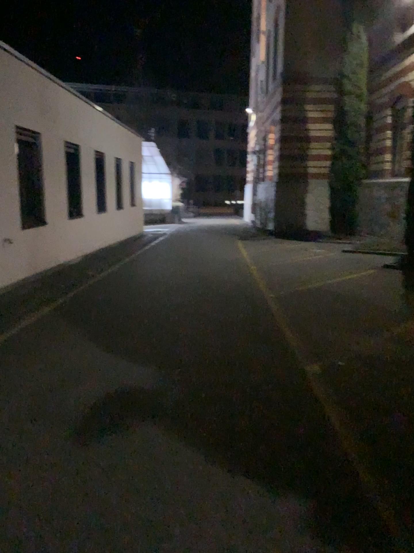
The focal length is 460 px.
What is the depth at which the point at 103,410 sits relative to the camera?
11.3 feet

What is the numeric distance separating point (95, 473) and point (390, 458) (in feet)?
5.69

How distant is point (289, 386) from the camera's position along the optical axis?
3.84 m

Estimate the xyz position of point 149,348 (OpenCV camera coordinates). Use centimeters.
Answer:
(-61, 82, 491)

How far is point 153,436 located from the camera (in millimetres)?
3025

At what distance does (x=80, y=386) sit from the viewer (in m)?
3.89

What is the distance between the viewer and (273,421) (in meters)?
3.24

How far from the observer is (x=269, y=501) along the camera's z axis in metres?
2.36

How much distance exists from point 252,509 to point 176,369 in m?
2.08

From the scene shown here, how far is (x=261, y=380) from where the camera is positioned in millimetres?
4004

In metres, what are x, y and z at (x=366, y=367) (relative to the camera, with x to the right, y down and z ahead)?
(1.49, 0.90, 4.28)

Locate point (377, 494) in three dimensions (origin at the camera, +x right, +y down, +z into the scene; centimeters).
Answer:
(89, 117, 241)

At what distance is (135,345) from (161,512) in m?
2.78

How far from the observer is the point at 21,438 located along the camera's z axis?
3.04m

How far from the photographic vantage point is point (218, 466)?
105 inches

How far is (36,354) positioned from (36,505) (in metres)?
2.65
